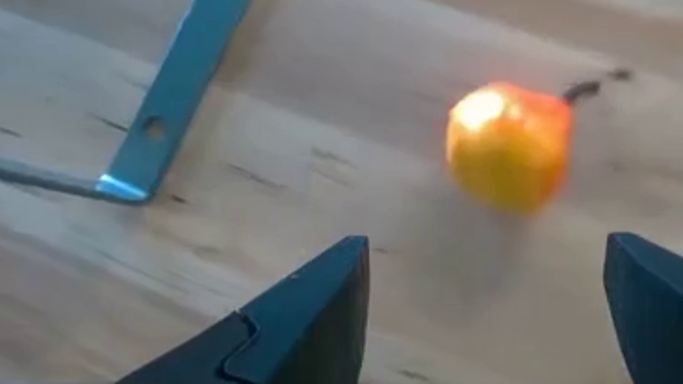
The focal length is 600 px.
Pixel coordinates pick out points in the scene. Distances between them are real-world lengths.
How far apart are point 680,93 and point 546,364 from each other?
78 millimetres

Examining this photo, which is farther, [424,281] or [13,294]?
[13,294]

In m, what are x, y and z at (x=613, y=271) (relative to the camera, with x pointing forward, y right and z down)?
(0.097, 0.046, 0.014)

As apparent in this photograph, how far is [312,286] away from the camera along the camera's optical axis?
8.4 cm

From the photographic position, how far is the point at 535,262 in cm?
14.5

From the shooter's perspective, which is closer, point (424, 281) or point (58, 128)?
point (424, 281)

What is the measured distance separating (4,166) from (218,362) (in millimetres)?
142

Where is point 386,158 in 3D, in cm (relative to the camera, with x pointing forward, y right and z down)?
(15.7, 1.2, -0.9)

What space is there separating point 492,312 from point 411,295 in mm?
21

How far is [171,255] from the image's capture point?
0.543 ft

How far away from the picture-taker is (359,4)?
16.5 cm

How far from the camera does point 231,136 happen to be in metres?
0.166

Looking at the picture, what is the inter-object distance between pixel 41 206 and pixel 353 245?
0.364 feet

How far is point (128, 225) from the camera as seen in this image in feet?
0.556

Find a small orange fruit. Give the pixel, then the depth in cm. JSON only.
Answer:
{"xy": [511, 147], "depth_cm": 12.9}

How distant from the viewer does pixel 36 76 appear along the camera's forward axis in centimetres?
18.3

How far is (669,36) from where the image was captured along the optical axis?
0.147 metres

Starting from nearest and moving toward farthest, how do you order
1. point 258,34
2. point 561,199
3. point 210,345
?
point 210,345
point 561,199
point 258,34
